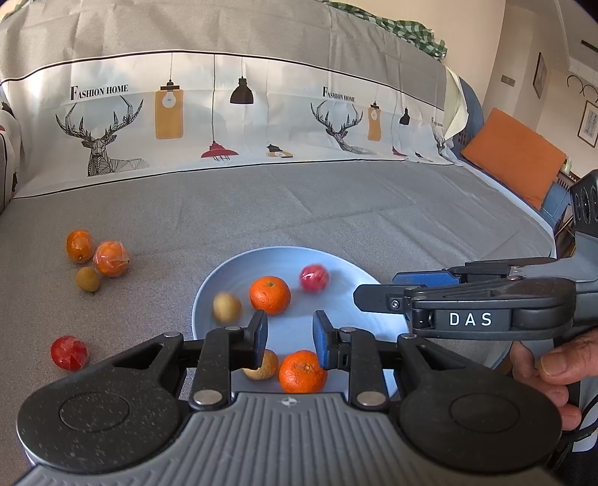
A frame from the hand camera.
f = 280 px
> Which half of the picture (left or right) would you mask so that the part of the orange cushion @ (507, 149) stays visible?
left
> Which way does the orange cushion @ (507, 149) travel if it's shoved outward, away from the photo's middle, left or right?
right
